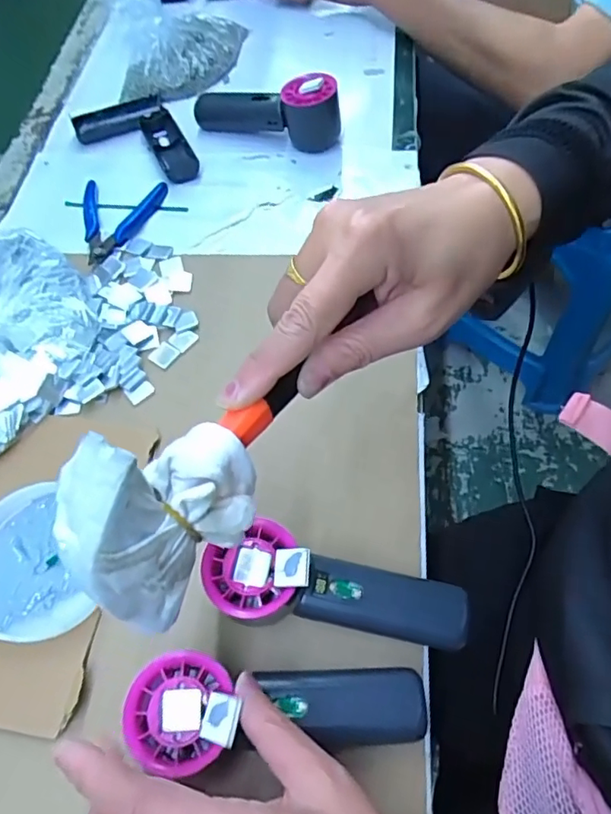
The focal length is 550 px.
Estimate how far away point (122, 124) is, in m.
0.581
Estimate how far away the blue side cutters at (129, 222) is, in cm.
53.0
